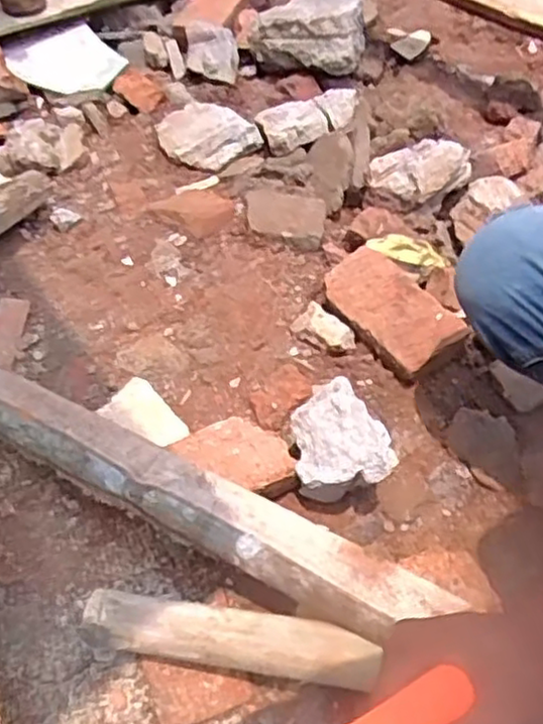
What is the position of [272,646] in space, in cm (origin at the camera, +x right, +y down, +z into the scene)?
(0.0, 22.4, 55.5)

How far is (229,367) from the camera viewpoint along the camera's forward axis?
0.78 metres

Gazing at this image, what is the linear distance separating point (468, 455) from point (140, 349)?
14.36 inches

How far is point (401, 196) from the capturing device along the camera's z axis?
0.87 meters

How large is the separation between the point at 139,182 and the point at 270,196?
17.5 centimetres

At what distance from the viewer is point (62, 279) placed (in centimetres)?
81.8

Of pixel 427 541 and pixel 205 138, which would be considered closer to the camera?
pixel 427 541

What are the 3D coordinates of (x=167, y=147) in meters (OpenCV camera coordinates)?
(-0.139, -0.284, 0.955)

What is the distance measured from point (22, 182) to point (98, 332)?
0.20 meters

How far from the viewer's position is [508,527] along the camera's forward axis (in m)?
0.66

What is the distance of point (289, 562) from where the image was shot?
558 mm

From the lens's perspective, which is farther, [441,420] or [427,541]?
[441,420]

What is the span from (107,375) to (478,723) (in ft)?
1.79

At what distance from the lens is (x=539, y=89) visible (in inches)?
40.68

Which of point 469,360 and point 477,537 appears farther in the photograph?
point 469,360

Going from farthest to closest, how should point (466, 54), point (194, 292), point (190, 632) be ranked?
point (466, 54) > point (194, 292) > point (190, 632)

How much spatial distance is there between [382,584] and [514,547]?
6.64 inches

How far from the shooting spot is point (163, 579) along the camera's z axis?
662 millimetres

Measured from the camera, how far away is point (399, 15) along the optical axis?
3.728 feet

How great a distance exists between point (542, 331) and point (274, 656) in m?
0.33

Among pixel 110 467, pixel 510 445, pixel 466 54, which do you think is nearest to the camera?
pixel 110 467

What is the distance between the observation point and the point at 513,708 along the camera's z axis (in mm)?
310

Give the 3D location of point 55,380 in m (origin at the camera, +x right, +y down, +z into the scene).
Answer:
(-0.226, 0.020, 0.744)
